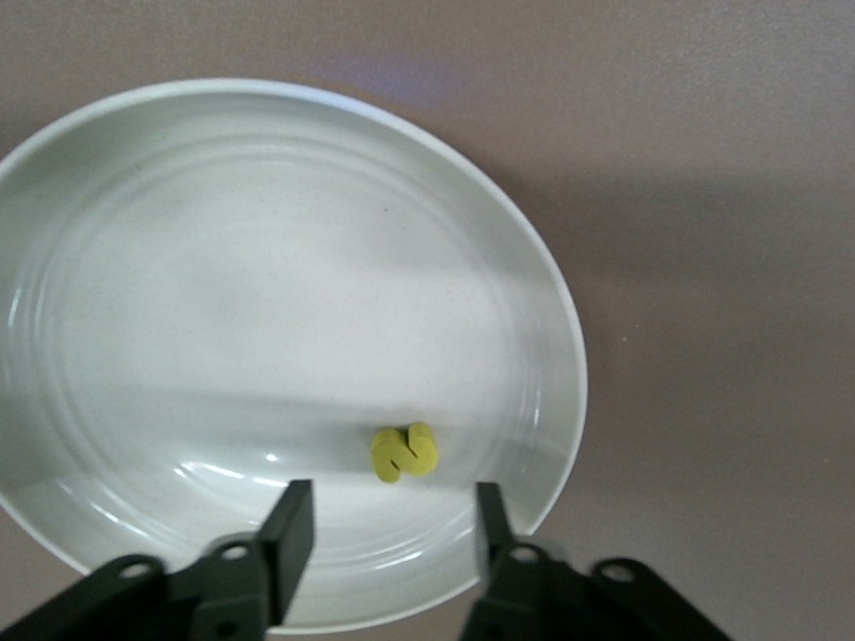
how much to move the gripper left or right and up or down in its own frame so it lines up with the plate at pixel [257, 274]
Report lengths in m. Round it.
0.04 m left; 0.07 m up.

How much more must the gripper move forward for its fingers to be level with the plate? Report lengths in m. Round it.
Approximately 0.01 m.

